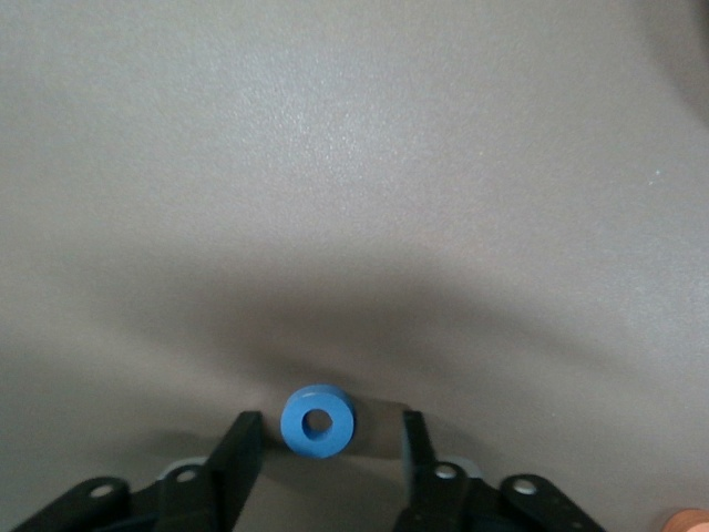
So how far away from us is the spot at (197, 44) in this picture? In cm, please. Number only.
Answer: 13.5
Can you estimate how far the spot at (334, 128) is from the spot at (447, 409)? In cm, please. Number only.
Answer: 10.6
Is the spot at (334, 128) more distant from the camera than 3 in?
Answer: Yes
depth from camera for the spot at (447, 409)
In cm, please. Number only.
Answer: 15.6
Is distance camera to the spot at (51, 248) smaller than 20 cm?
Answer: Yes
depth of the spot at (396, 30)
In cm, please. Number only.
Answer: 13.8
